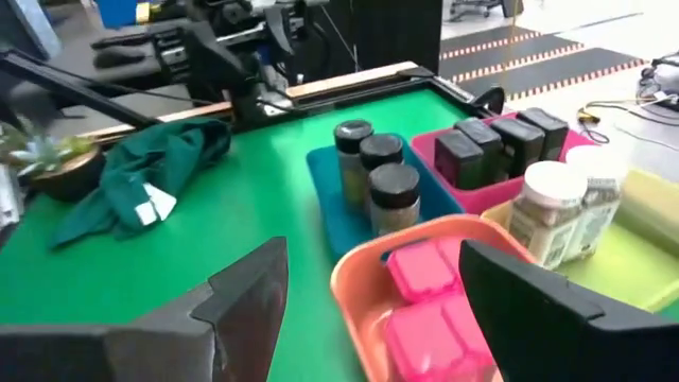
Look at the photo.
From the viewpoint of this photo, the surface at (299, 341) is 12.3 in away.
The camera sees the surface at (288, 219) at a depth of 17.5 in.
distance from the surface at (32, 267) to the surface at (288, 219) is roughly 12.5 in
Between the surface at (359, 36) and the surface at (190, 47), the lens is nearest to the surface at (190, 47).
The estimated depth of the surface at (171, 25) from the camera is 13.9 in.
